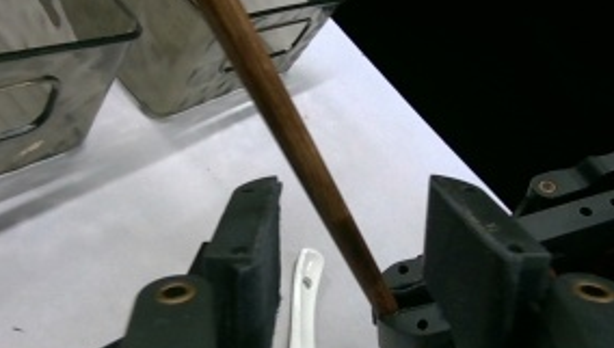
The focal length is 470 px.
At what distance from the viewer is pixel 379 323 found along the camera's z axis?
130 mm

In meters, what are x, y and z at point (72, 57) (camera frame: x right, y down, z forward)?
(-0.082, -0.041, 0.167)

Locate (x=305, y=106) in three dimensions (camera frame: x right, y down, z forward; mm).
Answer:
(-1, -52, 367)

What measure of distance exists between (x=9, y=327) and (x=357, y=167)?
0.249m

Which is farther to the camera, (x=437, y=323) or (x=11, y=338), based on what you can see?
(x=11, y=338)

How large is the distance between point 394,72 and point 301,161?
3.486 ft

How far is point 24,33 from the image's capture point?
0.229 metres

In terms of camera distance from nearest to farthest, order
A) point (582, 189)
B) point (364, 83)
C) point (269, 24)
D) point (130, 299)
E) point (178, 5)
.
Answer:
point (582, 189) < point (130, 299) < point (178, 5) < point (269, 24) < point (364, 83)

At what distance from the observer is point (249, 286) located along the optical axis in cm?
7.2

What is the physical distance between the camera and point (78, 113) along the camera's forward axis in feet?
0.664

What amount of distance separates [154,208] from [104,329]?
0.216ft

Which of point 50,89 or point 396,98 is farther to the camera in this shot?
point 396,98

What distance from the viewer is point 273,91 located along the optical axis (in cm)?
8.8

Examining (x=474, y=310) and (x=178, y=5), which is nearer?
(x=474, y=310)

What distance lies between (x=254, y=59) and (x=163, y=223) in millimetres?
168

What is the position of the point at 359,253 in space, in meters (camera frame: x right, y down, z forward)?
(0.013, 0.020, 0.114)

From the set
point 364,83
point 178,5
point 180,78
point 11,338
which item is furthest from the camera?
point 364,83

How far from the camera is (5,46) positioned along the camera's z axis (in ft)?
0.778

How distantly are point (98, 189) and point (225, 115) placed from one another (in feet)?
0.346

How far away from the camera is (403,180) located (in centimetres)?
39.1

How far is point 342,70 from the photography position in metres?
0.437

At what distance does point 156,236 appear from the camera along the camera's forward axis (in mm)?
228

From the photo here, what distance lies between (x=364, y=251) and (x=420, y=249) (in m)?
0.249
